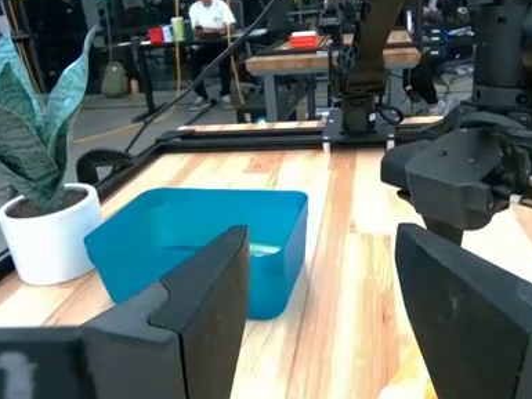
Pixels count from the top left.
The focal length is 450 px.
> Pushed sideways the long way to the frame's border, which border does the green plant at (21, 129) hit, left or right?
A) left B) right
B) right
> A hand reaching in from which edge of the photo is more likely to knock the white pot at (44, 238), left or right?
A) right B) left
B) left
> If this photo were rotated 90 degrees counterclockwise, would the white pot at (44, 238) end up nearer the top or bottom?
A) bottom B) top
A) bottom
